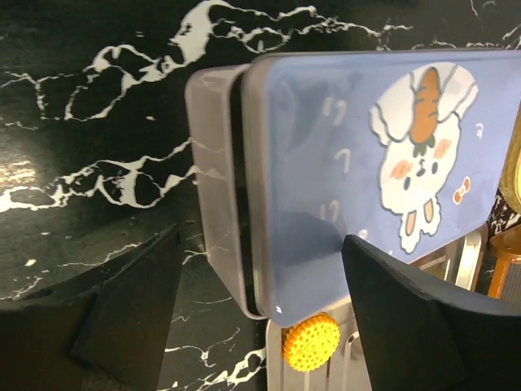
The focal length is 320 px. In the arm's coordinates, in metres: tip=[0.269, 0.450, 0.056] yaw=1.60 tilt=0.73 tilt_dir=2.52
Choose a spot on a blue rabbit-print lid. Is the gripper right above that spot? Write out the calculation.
Blue rabbit-print lid: pixel (350, 163)
Going straight down, the gripper lands at: (259, 240)
Offset right in the picture ≈ 0.034 m
Offset up in the picture ≈ 0.036 m
Picture right, in the arm's axes = (cos(yaw), sin(yaw)) = (cos(1.60), sin(1.60)) = (-0.029, 1.000)
Picture up, in the arm's axes = (-sin(yaw), cos(yaw)) = (-1.000, -0.029)
Move = offset right * picture right + offset up * picture up = 0.034 * (-0.029, 1.000) + 0.036 * (-1.000, -0.029) = (-0.037, 0.033) m
Goal = tip + move = (0.269, 0.450) + (-0.037, 0.033) = (0.232, 0.483) m
Length of the move = sqrt((-0.037)^2 + 0.033^2) = 0.050 m
Lined up (within 0.02 m)? 0.050 >= 0.02, so no
